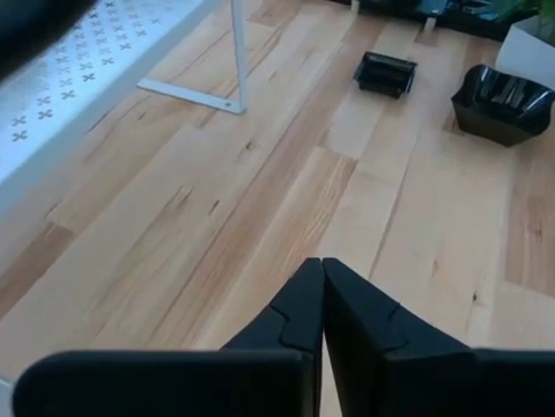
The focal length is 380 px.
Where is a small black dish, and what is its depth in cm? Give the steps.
Position in the image: (503, 103)
Opposite edges: (458, 92), (549, 124)
Size in the image = sqrt((549 - 458)^2 + (124 - 92)^2) = 96 px
True size: about 9.0 cm
Distance = focal length * true size / size in the image = 380 * 9.0 / 96 = 35.6 cm
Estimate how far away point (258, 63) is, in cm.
44.8
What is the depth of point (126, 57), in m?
0.204
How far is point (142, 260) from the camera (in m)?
0.284
